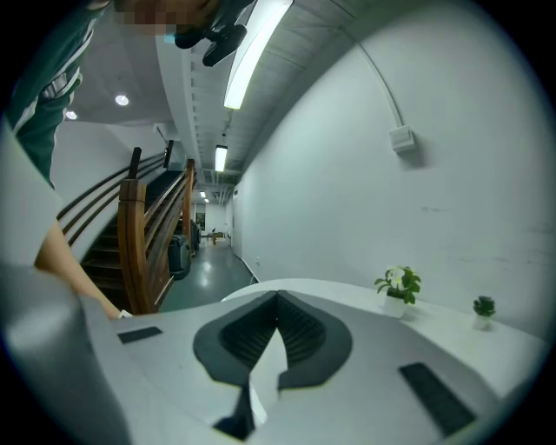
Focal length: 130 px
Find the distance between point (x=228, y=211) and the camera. 4.11 m
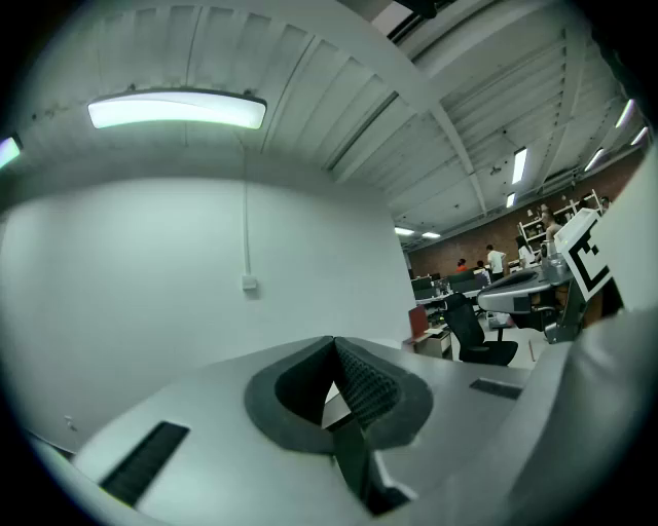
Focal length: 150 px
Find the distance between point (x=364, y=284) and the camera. 1.54 m
